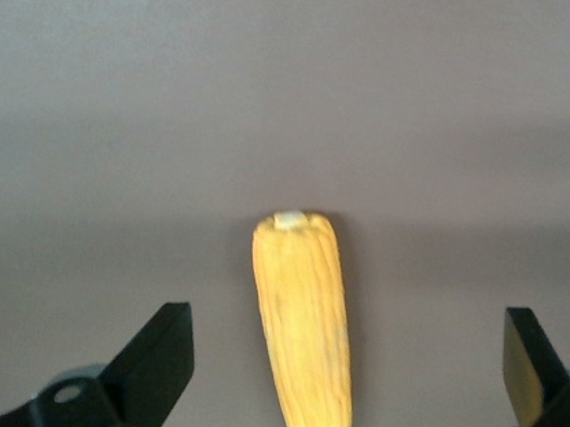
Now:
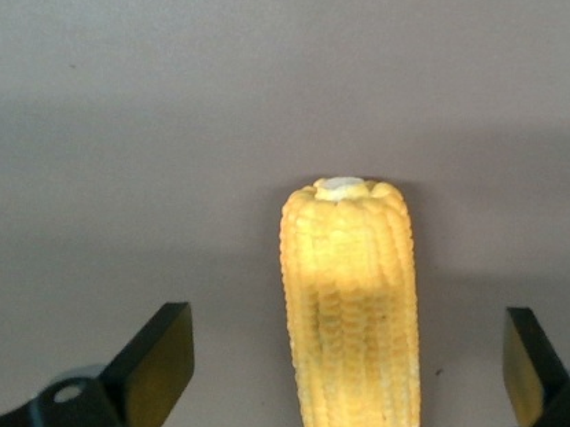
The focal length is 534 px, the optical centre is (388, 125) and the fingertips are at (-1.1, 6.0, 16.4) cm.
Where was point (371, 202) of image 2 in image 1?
[310, 231]
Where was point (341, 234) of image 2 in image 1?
[290, 253]
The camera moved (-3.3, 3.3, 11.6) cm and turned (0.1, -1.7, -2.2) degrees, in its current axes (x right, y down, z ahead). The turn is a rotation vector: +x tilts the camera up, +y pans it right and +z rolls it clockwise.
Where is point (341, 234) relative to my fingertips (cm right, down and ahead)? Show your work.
In image 1: (290, 253)
Lens distortion: small
Corrected for the turn = (290, 253) rotated by (-0.1, 1.7, 2.2) degrees = (301, 250)
Parallax in x = 301 - 341 = -40 px
Pixels from centre = 301 - 388 = -87 px
Depth = (focal length * move right - pixels from centre * move ahead) / parallax = (534 * (-3.3) - (-87) * 11.6) / (-40) = (-1762.2 - (-1009.2)) / (-40) = -753 / (-40) = 18.8 cm
Right of the camera = (x - centre x) * depth / focal length = (341 - 388) * 18.8 / 534 = -1.7 cm
Down from the camera = (y - centre y) * depth / focal length = (234 - 125) * 18.8 / 534 = 3.8 cm
Offset = (right, down, depth) - fingertips = (-1.7, 3.8, 18.8) - (-1.1, 6.0, 16.4) = (-0.6, -2.2, 2.4) cm
Would closing now pinch that exact spot? no
